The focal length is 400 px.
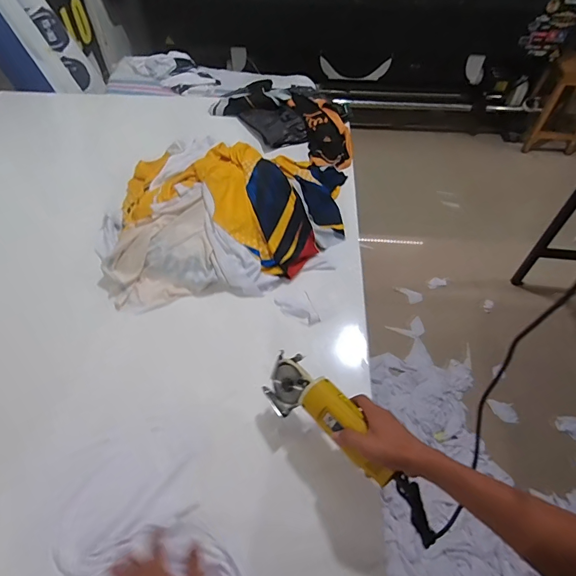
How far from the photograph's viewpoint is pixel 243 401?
73.0 cm

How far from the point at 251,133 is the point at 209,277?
24.35 inches

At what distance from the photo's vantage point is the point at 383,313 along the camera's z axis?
6.361ft

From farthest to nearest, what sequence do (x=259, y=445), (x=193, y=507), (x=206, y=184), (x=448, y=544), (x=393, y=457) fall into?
1. (x=448, y=544)
2. (x=206, y=184)
3. (x=259, y=445)
4. (x=193, y=507)
5. (x=393, y=457)

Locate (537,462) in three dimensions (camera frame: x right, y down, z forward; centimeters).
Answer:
(95.4, 66.9, 153.2)

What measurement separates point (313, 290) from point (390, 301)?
1149 millimetres

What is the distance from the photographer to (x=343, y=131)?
1.245 m

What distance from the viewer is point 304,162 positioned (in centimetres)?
115.2

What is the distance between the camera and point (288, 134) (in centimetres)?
124.3

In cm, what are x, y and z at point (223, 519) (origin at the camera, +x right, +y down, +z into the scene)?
(-9.9, 35.3, 61.0)

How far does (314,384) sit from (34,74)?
1688 millimetres

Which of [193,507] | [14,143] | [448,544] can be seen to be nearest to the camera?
[193,507]

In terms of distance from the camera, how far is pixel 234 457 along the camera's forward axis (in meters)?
0.669

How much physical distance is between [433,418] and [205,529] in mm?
1185

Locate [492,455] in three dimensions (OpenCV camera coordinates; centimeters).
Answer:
(76.4, 62.6, 149.8)

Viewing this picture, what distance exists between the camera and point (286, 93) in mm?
1366

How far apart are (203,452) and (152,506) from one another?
0.107 m

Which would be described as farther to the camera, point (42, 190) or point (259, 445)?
point (42, 190)

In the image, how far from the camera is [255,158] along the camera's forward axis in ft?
3.287

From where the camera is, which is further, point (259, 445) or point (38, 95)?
point (38, 95)

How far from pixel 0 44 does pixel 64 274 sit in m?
0.868

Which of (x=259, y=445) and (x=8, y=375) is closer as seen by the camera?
(x=259, y=445)

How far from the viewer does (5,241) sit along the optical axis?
1.548 m
